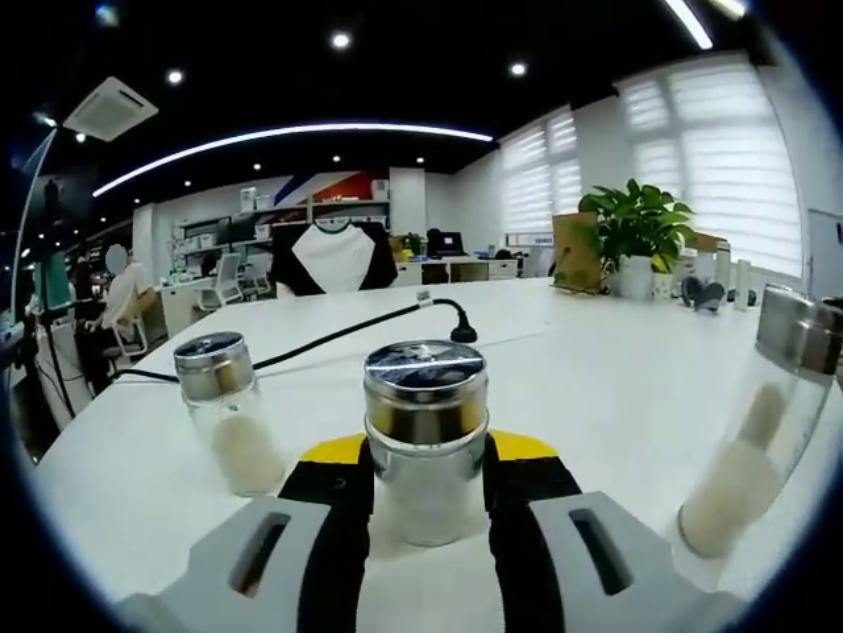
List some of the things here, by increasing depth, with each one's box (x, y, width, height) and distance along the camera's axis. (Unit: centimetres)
1. black power cable: [115, 298, 362, 84]; 36.2 cm
2. green potted plant: [578, 179, 115, 122]; 57.6 cm
3. brown cardboard box: [553, 212, 48, 81]; 73.7 cm
4. black and white shirt: [270, 223, 128, 72]; 88.9 cm
5. white office chair: [196, 253, 48, 58]; 227.4 cm
6. brown cardboard box: [389, 236, 17, 26]; 277.4 cm
7. white office chair: [522, 247, 33, 31]; 296.7 cm
8. green potted plant: [403, 232, 19, 23]; 304.1 cm
9. white window blind: [502, 108, 80, 137]; 304.2 cm
10. black computer monitor: [428, 232, 37, 25]; 320.8 cm
11. white office chair: [242, 256, 29, 43]; 327.4 cm

